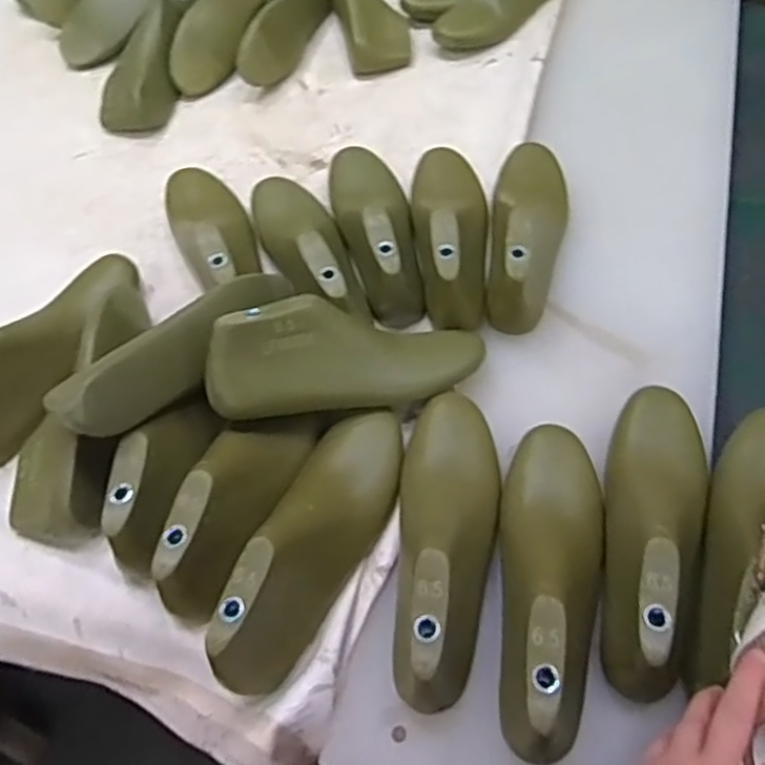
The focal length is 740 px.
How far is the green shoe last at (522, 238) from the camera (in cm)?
73.0
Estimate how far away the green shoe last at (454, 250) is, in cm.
72.8
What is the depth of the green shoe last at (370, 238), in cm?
74.1
